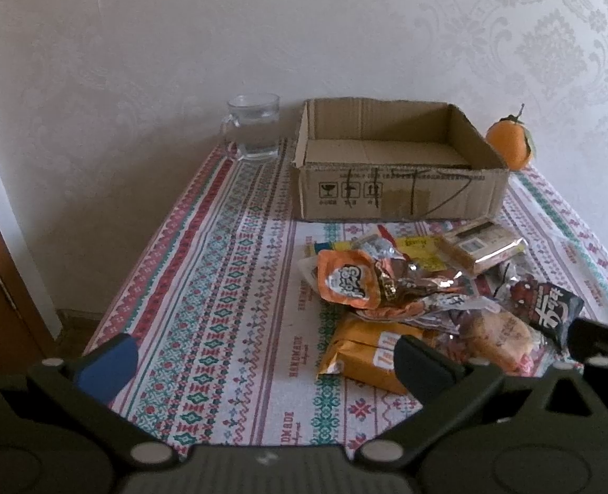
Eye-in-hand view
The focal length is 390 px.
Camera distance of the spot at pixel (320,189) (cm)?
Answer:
42.7 cm, roughly.
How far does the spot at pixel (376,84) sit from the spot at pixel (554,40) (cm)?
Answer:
Estimated: 35.1 cm.
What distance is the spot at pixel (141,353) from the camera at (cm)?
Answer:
Estimated at 29.7 cm.
